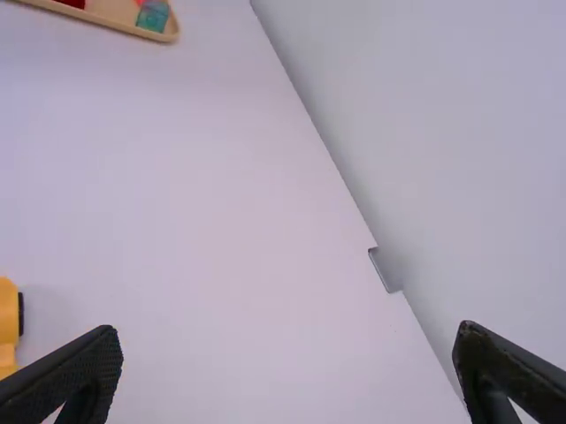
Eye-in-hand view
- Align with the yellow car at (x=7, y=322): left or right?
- left
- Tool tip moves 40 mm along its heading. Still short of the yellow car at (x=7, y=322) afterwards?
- yes
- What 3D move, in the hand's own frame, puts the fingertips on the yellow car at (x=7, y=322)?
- left by 153 mm, down by 62 mm, forward by 73 mm
